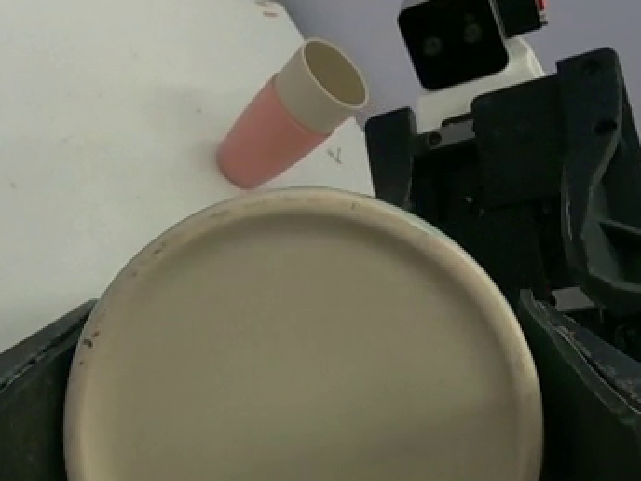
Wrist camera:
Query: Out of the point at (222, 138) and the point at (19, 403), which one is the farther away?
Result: the point at (222, 138)
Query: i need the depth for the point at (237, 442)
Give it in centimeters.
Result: approximately 10.8 cm
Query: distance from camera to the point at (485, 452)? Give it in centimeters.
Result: approximately 10.7 cm
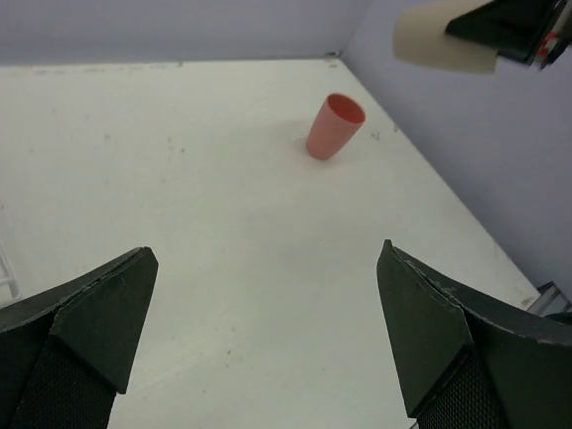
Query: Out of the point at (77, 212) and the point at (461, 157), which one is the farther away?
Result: the point at (461, 157)
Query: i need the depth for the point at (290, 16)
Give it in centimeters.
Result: approximately 82.8 cm
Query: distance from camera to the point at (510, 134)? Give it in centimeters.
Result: approximately 76.8 cm
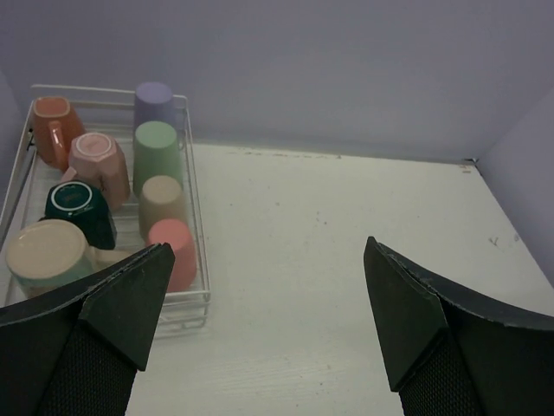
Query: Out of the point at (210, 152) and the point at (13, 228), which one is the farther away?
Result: the point at (210, 152)
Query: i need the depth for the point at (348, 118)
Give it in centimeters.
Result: approximately 81.0 cm
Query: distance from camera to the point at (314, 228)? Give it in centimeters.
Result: approximately 69.8 cm
